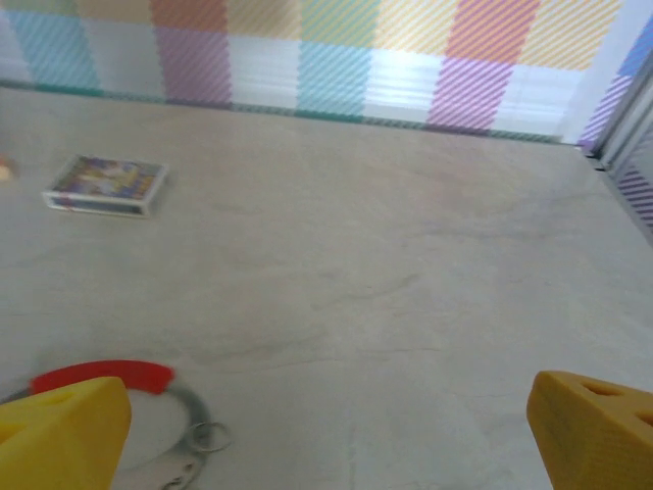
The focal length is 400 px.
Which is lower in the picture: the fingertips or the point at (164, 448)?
the point at (164, 448)

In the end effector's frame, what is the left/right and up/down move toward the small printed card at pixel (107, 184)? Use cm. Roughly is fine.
19 centimeters left, 3 centimeters down

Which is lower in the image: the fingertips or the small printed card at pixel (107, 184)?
the fingertips

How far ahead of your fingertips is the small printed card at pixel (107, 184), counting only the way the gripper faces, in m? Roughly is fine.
0.27 meters

